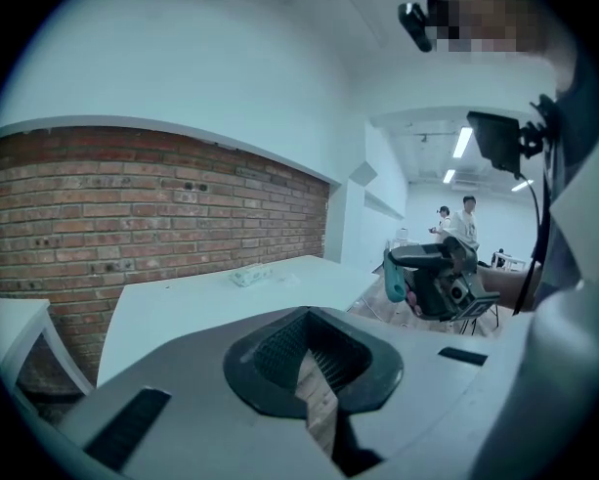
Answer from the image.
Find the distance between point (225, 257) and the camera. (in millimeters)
751 millimetres
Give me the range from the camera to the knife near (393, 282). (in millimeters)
166 millimetres
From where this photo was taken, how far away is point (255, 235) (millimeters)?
867 millimetres
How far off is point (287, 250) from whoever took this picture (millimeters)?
1077 millimetres
